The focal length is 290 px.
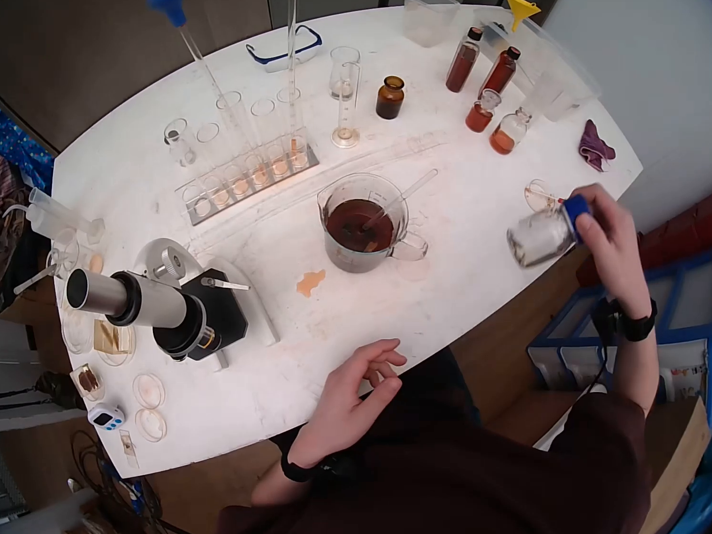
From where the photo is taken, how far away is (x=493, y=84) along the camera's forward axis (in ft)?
1.440

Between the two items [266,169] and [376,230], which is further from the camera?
[266,169]

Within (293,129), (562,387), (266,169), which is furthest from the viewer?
(562,387)

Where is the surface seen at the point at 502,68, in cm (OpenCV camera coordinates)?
(28.4, -37.4, 41.0)

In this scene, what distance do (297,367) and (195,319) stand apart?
18.9cm

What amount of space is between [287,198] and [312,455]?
14.29 inches

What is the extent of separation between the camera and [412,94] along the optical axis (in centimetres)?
51.0

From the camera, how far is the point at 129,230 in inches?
15.89

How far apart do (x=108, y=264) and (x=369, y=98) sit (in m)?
0.581

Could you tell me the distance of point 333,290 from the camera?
412 mm

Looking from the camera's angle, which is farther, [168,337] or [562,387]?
[562,387]

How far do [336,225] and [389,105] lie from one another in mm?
264

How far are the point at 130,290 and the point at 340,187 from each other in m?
0.251

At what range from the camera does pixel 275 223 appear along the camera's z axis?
0.422 meters

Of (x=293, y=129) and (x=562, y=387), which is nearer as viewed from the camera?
(x=293, y=129)

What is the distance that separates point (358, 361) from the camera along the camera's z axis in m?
0.312

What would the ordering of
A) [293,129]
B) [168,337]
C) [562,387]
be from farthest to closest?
[562,387], [293,129], [168,337]

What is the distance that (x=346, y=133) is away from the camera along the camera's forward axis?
45.5 cm

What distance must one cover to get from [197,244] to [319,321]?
22.6 centimetres

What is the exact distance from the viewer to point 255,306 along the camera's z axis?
37.8 cm

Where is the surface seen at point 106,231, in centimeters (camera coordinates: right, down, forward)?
(-47.0, -6.3, 39.9)

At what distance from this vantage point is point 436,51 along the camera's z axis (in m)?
0.558

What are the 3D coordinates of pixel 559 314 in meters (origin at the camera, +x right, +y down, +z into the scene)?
(1.017, 0.247, 1.192)
